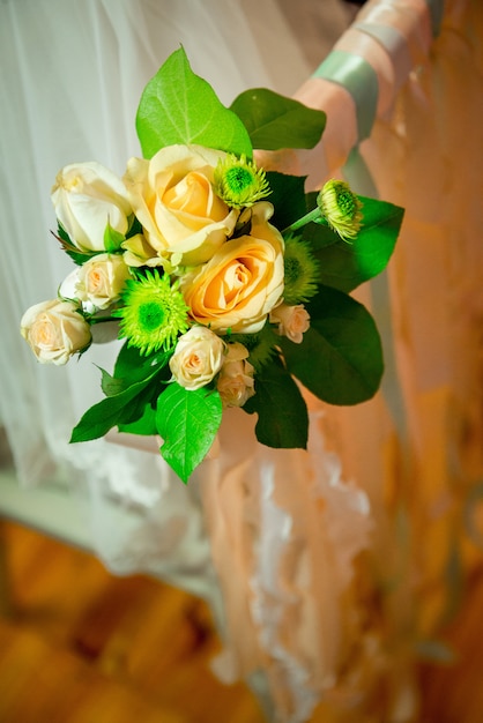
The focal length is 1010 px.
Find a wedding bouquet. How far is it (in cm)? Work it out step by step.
Position in the image: (215, 274)
Endpoints: (180, 49), (187, 478)
Span in pixels = sqrt((187 - 180)**2 + (478 - 49)**2) = 429 px
Physical span ~ 22.7 cm
Distance = focal length * physical span / span in pixels = 1010 * 22.7 / 429 = 53.4 cm
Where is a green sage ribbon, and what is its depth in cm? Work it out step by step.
Position in the image: (354, 84)
Endpoints: (335, 50), (373, 123)
Span in pixels = sqrt((373 - 335)**2 + (123 - 50)**2) = 82 px
Physical span ~ 5.2 cm
Distance = focal length * physical span / span in pixels = 1010 * 5.2 / 82 = 64.0 cm
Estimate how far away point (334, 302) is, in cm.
59.7
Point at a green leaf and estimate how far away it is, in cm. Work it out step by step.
Position in the image: (337, 350)
Endpoints: (327, 287), (344, 403)
Span in pixels = sqrt((344 - 327)**2 + (403 - 287)**2) = 117 px
Physical span ~ 7.1 cm
Distance = focal length * physical span / span in pixels = 1010 * 7.1 / 117 = 61.3 cm
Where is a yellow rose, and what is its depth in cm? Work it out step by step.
Position in the image: (239, 280)
Endpoints: (209, 326), (272, 206)
Span in pixels = sqrt((272 - 209)**2 + (326 - 206)**2) = 136 px
Physical span ~ 6.9 cm
Distance = focal length * physical span / span in pixels = 1010 * 6.9 / 136 = 51.2 cm
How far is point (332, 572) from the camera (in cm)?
80.8
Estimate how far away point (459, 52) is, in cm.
81.7
